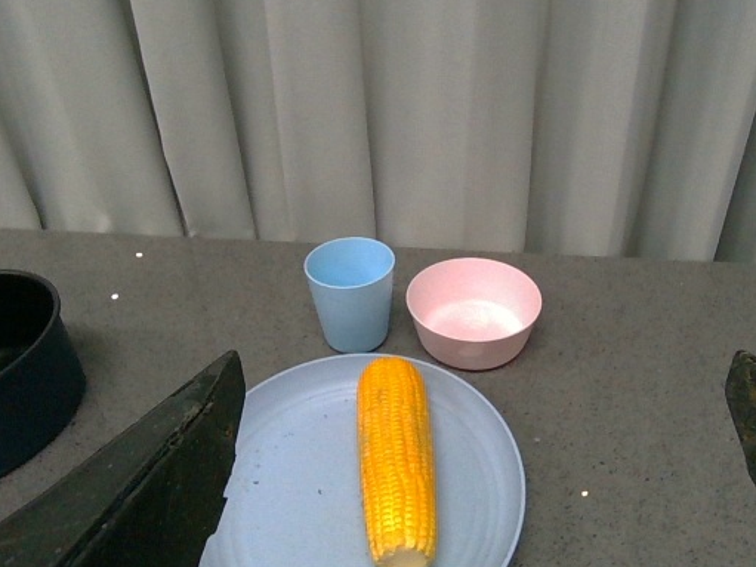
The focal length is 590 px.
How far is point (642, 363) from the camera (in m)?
0.519
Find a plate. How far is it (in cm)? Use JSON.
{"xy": [292, 521], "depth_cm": 38.7}
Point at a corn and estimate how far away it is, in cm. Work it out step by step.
Location: (397, 455)
Edges: (361, 469), (432, 464)
Span in the image = sqrt((432 - 361)^2 + (469 - 464)^2) = 71 px
Physical span ≈ 4.6 cm
Distance from the camera = focal length * physical span / span in the image = 590 * 4.6 / 71 = 38.2 cm
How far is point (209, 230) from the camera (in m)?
0.702
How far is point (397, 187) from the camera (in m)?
0.660
